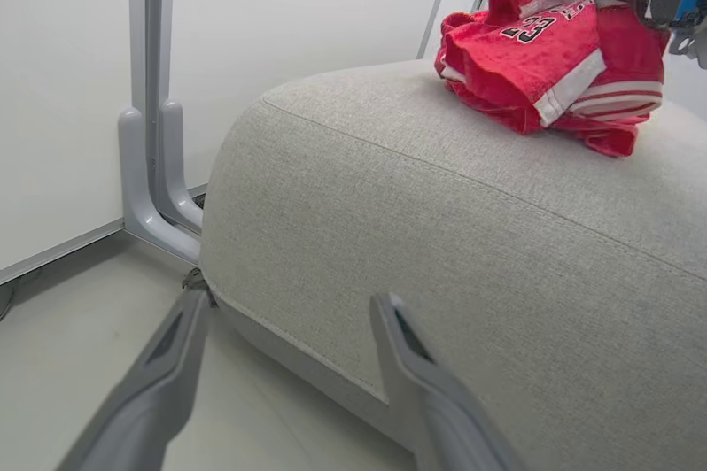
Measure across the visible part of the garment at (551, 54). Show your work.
Physical size ~ 16.6 cm
Edges: (479, 12), (649, 112)
Size in pixels = sqrt((649 - 479)**2 + (112 - 12)**2) = 197 px
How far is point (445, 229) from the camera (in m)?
0.324
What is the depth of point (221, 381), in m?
0.547
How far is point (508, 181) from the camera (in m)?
0.315
